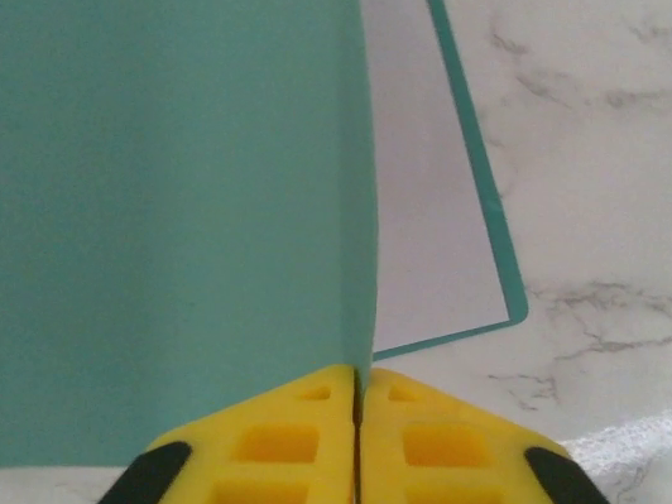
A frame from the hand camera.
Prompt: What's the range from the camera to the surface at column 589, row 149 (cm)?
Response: 19.2 centimetres

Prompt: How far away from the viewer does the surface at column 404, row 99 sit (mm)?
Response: 199 millimetres

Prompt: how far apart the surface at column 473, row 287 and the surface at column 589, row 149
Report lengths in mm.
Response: 72 millimetres

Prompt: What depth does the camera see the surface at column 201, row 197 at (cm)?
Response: 20.4 centimetres

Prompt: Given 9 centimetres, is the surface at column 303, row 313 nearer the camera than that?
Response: No

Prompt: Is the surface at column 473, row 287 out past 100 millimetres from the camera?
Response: Yes

